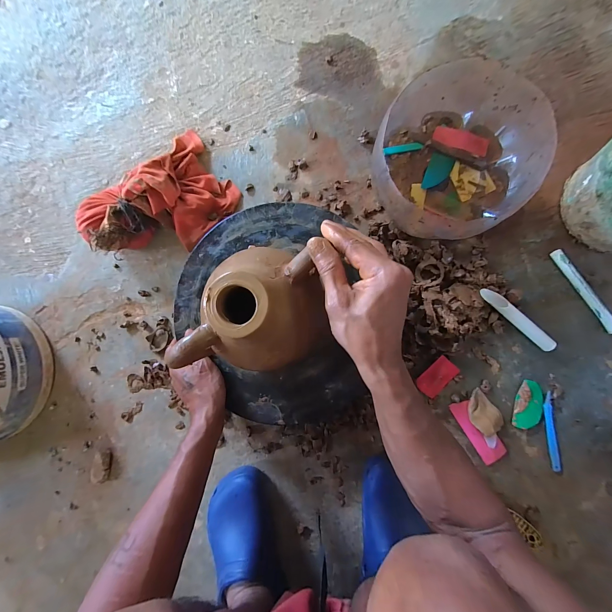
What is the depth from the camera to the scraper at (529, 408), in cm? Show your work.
Opposite edges: (532, 380), (524, 430)
Real span parallel to the image plane ≈ 8.7 cm
Span in the image = √((532 - 524)² + (430 - 380)²) = 51 px
Focal length ≈ 280 px
Distance = focal length · real span / span in the image = 280 · 8.7 / 51 = 47.8 cm
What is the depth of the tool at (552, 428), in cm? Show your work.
Opposite edges: (546, 393), (558, 473)
Real span parallel to the image plane ≈ 13.8 cm
Span in the image = √((558 - 546)² + (473 - 393)²) = 81 px
Distance = focal length · real span / span in the image = 280 · 13.8 / 81 = 47.7 cm
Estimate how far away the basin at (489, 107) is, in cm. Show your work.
Opposite edges: (372, 151), (556, 150)
Real span parallel to the image plane ≈ 30.6 cm
Span in the image = √((556 - 372)² + (151 - 150)²) = 184 px
Distance = focal length · real span / span in the image = 280 · 30.6 / 184 = 46.6 cm
